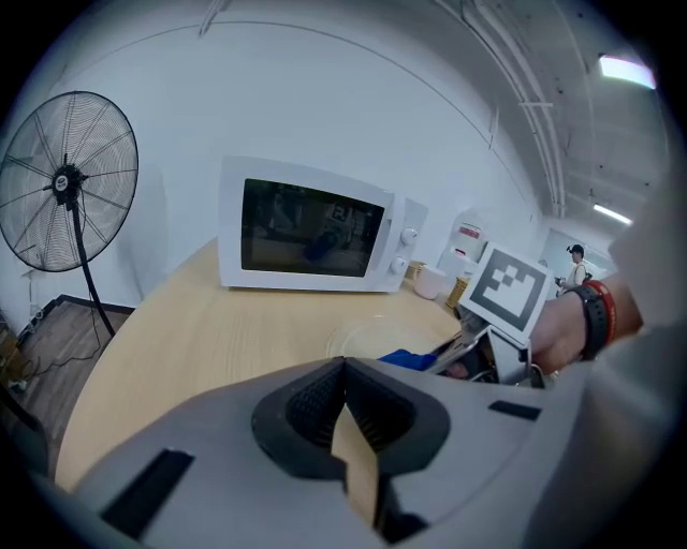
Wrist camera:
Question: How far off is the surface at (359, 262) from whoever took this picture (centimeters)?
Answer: approximately 36.5 cm

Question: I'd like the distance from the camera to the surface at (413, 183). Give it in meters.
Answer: approximately 1.035 m

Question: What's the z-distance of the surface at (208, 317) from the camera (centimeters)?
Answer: approximately 21.9 cm

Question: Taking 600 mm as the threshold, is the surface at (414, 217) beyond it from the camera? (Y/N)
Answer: N

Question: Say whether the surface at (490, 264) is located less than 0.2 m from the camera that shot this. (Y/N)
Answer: Y

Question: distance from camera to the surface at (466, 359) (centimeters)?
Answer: approximately 11.5 cm

